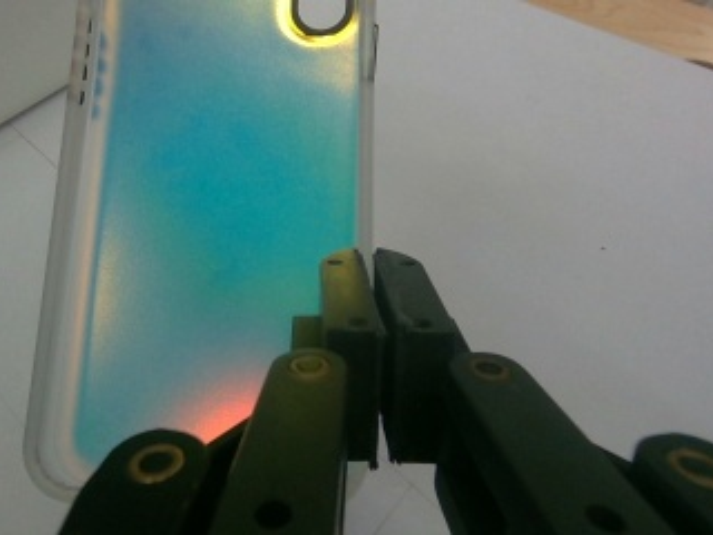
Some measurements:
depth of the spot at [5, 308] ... 23 cm
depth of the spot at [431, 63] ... 32 cm
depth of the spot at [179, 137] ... 11 cm
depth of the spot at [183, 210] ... 11 cm
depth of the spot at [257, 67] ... 11 cm
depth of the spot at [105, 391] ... 10 cm
